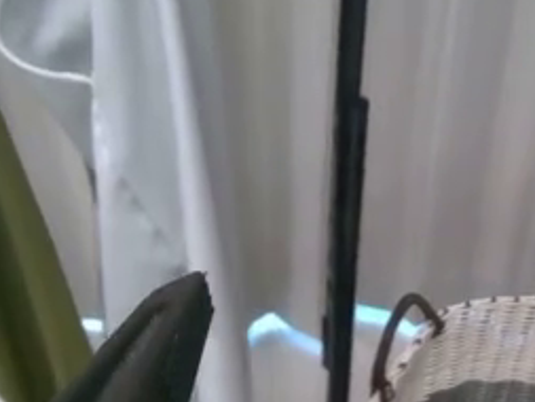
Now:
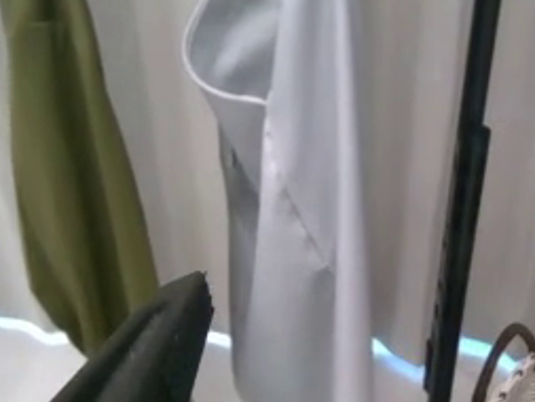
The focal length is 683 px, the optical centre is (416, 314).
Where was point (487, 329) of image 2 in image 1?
[384, 298]
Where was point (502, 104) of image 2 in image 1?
[379, 74]
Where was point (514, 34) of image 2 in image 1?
out of view
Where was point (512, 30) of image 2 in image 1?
out of view
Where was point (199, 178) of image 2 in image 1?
[67, 160]
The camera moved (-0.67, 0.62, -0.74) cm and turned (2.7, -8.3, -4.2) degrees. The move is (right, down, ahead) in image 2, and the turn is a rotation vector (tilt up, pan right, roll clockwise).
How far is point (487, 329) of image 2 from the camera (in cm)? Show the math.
In image 1: (384, 298)
Lens distortion: small
With the camera's turn undone = (384, 298) rotated by (-2.7, 8.3, 4.2) degrees = (483, 332)
Disparity in x = 483 − 487 = -4 px, too small to triangulate
Depth by eye ≈ 148.9 cm
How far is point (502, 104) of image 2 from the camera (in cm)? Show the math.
In image 1: (379, 74)
Lens distortion: small
With the camera's turn undone = (379, 74) rotated by (-2.7, 8.3, 4.2) degrees = (494, 110)
Disparity in x = 494 − 502 = -8 px, too small to triangulate
Depth by eye ≈ 117.0 cm
